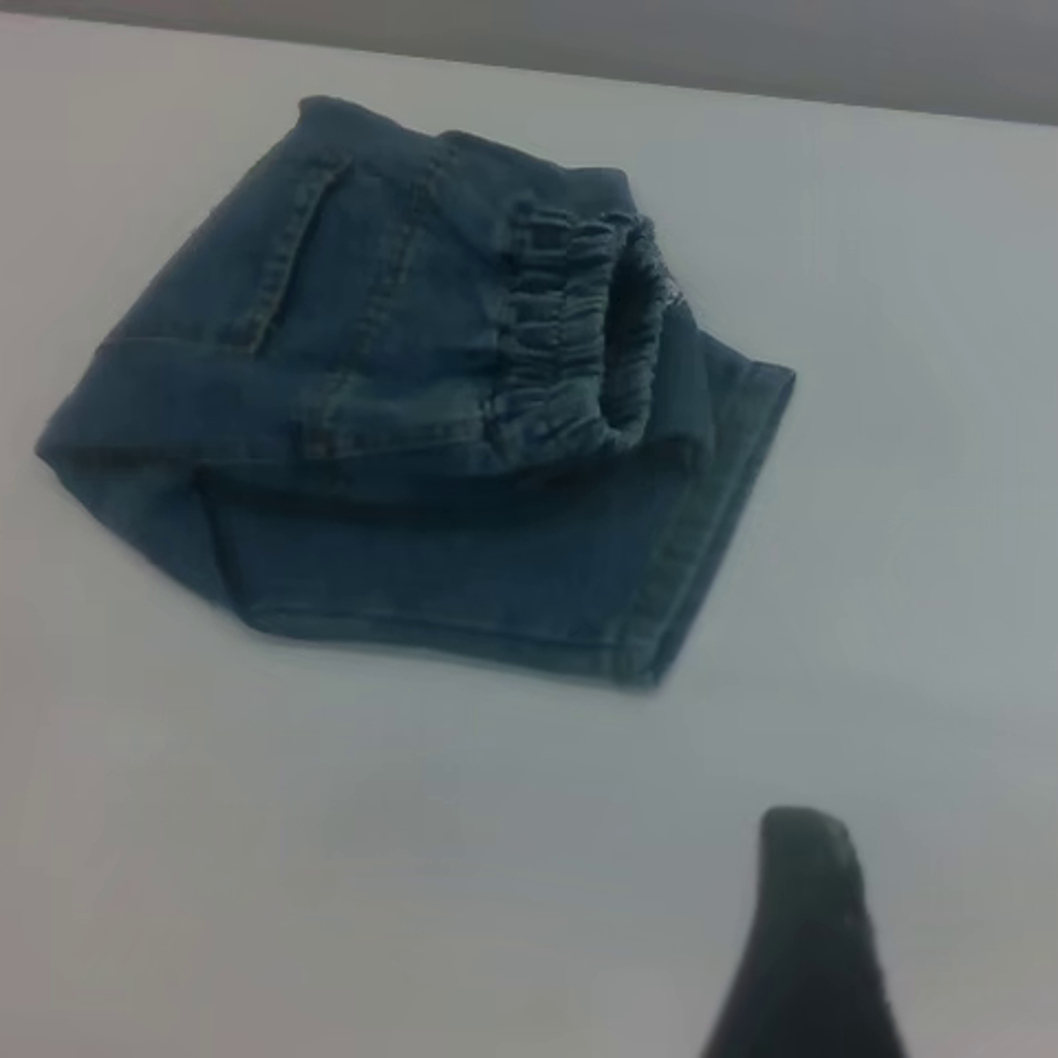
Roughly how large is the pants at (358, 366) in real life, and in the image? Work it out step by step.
Real size ≈ 28.0 cm
Endpoints: (155, 280), (735, 526)
Apparent size = √((735 − 155)² + (526 − 280)²) = 630 px
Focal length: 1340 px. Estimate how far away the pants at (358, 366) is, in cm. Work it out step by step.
Distance = focal length × real size / apparent size = 1340 × 28.0 / 630 = 59.6 cm
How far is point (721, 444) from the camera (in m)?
0.582
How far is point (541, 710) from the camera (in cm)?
51.4
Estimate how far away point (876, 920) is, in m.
0.463
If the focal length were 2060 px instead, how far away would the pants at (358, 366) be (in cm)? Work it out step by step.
Distance = focal length × real size / apparent size = 2060 × 28.0 / 630 = 91.6 cm
